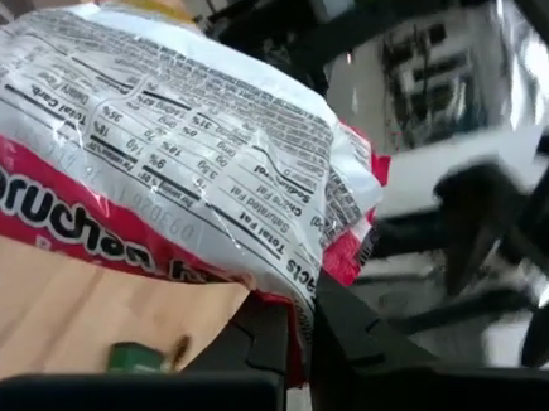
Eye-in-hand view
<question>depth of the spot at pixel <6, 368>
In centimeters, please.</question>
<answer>around 31.6 centimeters</answer>
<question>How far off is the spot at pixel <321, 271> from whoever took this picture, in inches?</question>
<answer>around 3.8 inches</answer>
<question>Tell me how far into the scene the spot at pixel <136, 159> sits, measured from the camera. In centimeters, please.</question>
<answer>around 8.7 centimeters</answer>
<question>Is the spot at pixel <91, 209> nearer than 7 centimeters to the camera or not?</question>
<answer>no</answer>
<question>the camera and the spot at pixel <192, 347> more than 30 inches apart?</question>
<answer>no</answer>
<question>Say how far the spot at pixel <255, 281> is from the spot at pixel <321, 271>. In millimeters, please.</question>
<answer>around 19 millimeters</answer>
